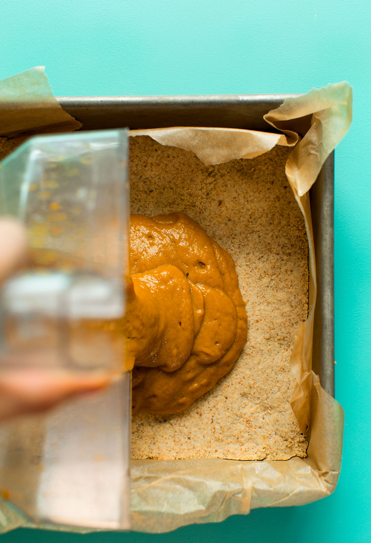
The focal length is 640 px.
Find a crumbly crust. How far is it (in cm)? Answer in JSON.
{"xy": [265, 288], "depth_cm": 37.9}
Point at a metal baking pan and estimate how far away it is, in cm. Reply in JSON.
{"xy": [235, 118], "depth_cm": 35.2}
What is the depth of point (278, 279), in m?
0.378
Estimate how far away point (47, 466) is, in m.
0.288
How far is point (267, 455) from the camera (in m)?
0.371
